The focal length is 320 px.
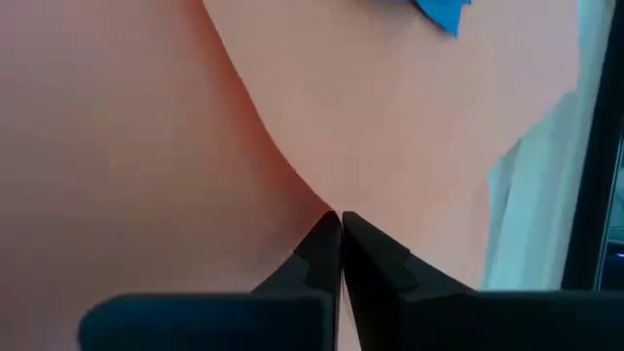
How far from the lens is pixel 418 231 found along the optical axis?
14.6 centimetres

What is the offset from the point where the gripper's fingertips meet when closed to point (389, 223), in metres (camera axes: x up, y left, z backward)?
(-0.001, -0.022, -0.024)

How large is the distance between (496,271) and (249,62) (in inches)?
7.60

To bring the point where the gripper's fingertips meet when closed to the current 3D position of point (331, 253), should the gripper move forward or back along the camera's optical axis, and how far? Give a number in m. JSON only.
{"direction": "back", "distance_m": 0.037}

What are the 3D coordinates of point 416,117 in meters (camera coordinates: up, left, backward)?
(0.026, -0.046, -0.138)

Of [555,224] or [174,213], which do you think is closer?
[174,213]

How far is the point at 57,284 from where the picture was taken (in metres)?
0.07

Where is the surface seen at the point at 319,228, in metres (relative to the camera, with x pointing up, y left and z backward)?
(-0.014, -0.002, -0.087)

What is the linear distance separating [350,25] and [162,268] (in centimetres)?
9.9

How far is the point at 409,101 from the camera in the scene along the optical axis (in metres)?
0.13

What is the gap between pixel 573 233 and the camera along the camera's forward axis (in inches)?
10.81

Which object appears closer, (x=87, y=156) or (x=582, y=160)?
(x=87, y=156)

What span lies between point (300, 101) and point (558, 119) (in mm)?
226

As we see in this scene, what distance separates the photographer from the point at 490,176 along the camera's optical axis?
0.588ft

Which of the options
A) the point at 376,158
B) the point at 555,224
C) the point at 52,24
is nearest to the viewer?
the point at 52,24

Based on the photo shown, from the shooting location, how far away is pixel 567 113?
0.24m

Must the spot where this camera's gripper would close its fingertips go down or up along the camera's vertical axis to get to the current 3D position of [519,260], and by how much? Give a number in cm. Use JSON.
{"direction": "down", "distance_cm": 3.9}

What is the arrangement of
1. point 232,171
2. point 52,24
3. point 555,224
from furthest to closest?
point 555,224
point 232,171
point 52,24

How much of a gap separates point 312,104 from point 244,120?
0.03m

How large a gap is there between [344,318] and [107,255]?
0.08 m

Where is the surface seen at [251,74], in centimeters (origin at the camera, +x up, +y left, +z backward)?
(3.0, 1.8, -9.2)

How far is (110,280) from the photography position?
2.91 inches

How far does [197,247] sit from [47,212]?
3.4 cm

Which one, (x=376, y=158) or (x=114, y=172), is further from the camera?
(x=376, y=158)

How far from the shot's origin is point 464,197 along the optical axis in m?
0.17

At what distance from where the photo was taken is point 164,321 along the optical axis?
0.03 metres

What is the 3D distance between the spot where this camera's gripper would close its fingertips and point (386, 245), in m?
0.03
